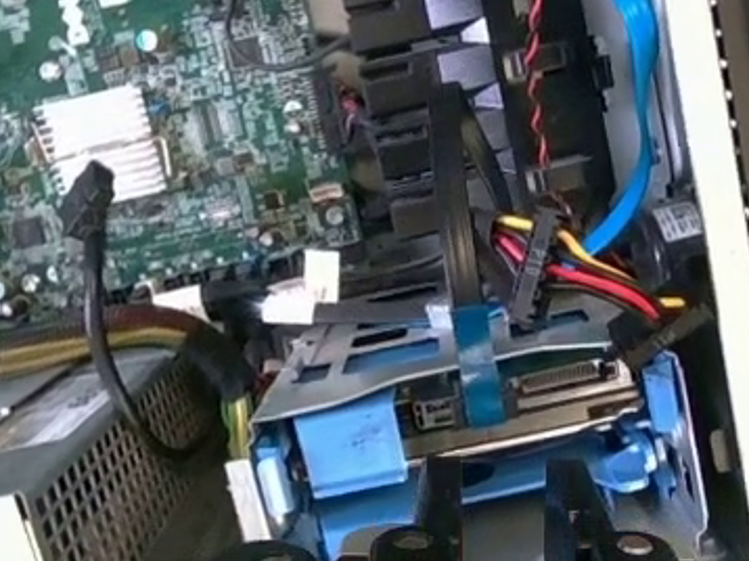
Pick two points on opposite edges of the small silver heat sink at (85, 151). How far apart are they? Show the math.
Physical size ~ 4.5 cm
Edge pixels: (47, 160), (153, 137)
Size in pixels = sqrt((153 - 47)**2 + (160 - 137)**2) = 108 px
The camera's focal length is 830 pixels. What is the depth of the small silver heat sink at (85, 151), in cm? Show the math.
Depth = focal length * physical size / size in pixels = 830 * 4.5 / 108 = 34.6 cm
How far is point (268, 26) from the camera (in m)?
0.335
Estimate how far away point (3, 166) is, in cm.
34.2
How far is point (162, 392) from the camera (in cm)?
31.6
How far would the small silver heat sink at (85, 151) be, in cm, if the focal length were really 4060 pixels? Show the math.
Depth = focal length * physical size / size in pixels = 4060 * 4.5 / 108 = 169.2 cm
